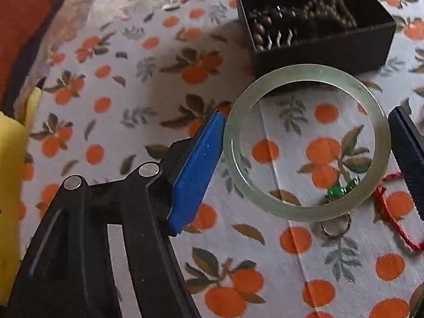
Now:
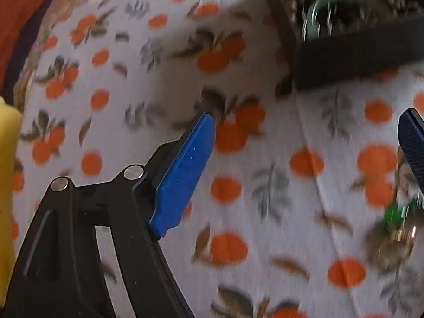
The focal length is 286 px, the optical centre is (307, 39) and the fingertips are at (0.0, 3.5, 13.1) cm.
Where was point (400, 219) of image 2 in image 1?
[341, 198]
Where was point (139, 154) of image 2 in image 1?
[136, 146]
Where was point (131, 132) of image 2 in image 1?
[129, 129]
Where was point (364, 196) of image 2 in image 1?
[311, 179]
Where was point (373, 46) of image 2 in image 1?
[318, 58]
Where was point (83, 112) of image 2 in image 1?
[88, 115]
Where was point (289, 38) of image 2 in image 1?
[254, 55]
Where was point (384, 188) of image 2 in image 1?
[328, 173]
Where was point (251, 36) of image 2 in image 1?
[226, 54]
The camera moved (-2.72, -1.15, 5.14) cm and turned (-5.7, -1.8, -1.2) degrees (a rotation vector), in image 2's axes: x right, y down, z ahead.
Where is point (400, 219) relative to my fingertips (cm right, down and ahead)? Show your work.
In image 1: (341, 198)
Lens distortion: too large to triangulate
Depth by eye: about 13.5 cm
Right of the camera: about 5.4 cm
Down from the camera: about 10.4 cm
Offset = (right, down, depth) - fingertips = (5.4, 10.4, 13.5) - (0.0, 3.5, 13.1) = (5.4, 6.9, 0.4) cm
Would the fingertips close on that exact spot? no
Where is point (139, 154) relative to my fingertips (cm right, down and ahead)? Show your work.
In image 1: (136, 146)
Lens distortion: significant, but it mostly cancels in the depth
Without the rotation = (136, 146) rotated by (5.7, 1.8, 1.2) degrees = (151, 110)
Disparity in y = 110 - 154 = -44 px
Pixels from centre = 110 - 39 = 71 px
Depth = (focal length * move down - pixels from centre * move ahead) / disparity = (286 * (-1.15) - 71 * 5.14) / (-44) = (-328.9 - 364.94) / (-44) = -693.84 / (-44) = 15.8 cm
Right of the camera: about -11.3 cm
Down from the camera: about 7.8 cm
Offset = (right, down, depth) - fingertips = (-11.3, 7.8, 15.8) - (0.0, 3.5, 13.1) = (-11.3, 4.3, 2.7) cm
Would the fingertips close on that exact spot? no
